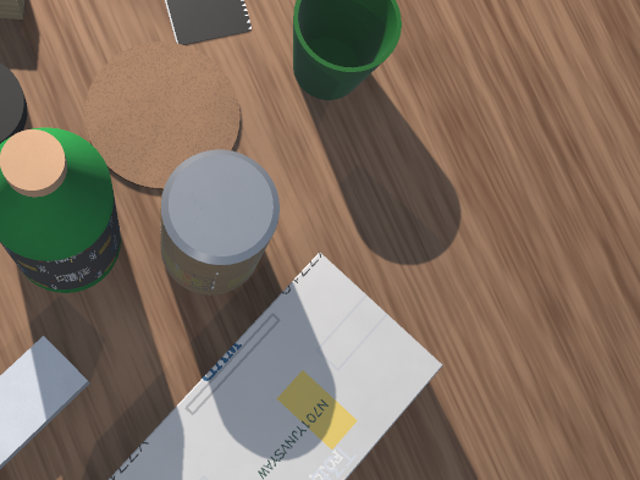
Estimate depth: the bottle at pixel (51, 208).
52.2 centimeters or so.
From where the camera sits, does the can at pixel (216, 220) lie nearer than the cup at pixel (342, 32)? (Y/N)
Y
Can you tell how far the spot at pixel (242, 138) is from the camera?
Estimated at 71.6 centimeters.
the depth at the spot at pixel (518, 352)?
Depth: 71.6 centimeters.
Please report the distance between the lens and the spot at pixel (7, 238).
54.2 centimeters, roughly.
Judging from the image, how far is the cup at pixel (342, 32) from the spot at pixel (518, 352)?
Approximately 25.2 centimeters.
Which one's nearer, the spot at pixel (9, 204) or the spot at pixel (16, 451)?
The spot at pixel (9, 204) sits closer.
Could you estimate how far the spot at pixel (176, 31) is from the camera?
That's 72.3 centimeters.
